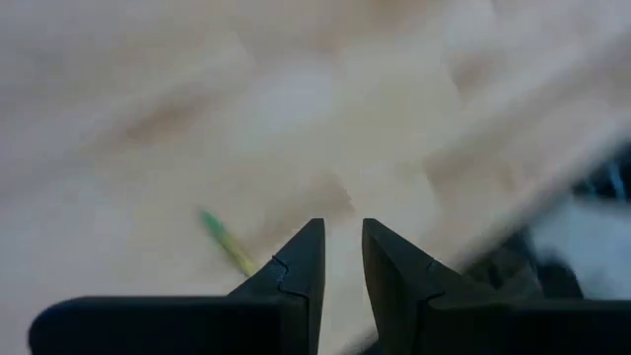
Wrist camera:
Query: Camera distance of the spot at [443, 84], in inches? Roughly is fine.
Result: 10 inches.
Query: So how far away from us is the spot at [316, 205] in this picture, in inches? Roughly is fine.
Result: 9 inches.
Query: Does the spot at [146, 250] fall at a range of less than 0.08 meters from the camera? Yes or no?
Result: No.
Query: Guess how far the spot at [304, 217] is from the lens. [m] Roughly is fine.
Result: 0.22 meters.
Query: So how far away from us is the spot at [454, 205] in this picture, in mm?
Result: 267 millimeters.
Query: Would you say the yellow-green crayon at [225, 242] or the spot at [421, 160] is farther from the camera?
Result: The spot at [421, 160].
